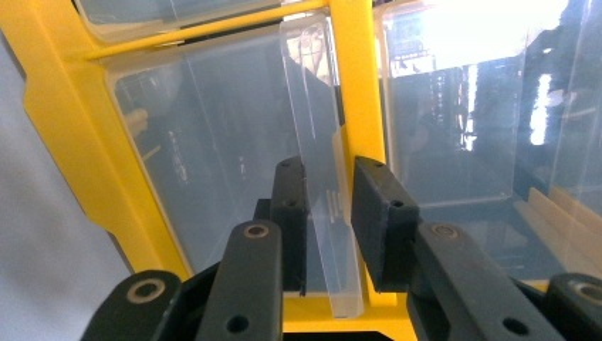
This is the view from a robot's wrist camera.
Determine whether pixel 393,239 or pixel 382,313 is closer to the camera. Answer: The closer one is pixel 393,239.
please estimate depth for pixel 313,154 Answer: Its depth is about 8.9cm.
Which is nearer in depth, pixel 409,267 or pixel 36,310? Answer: Pixel 409,267 is closer to the camera.
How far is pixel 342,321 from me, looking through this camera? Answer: It's about 12.5cm away.
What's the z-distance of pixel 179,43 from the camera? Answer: Close to 10.5cm.
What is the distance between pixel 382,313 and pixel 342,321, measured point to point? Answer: Roughly 1.9cm in a straight line.
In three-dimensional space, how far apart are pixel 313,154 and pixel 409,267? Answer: 3.9cm or so.
